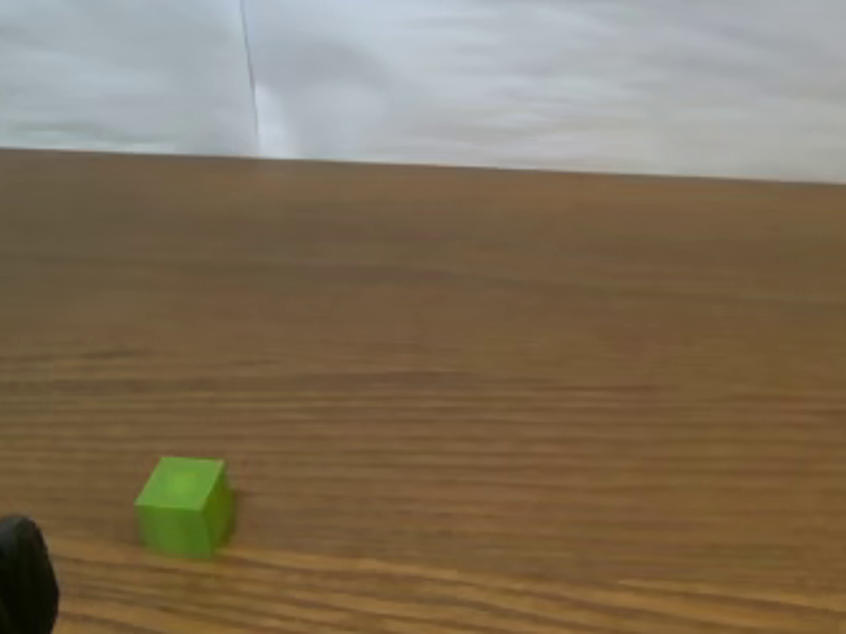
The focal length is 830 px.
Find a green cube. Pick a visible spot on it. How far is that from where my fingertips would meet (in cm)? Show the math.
Where the fingertips would meet: at (461, 559), depth ~ 9.8 cm
Green cube: at (185, 506), depth ~ 30.5 cm
Ahead = object depth - fingertip depth = 30.5 - 9.8 = 20.7 cm
Right of the fingertips ~ -10.1 cm
Down from the fingertips ~ 4.2 cm
Total distance = sqrt(ahead**2 + right**2 + down**2) = sqrt(20.7**2 + (-10.1)**2 + 4.2**2) = 23.4 cm
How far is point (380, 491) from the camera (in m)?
0.348
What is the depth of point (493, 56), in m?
0.590
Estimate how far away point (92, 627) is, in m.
0.290
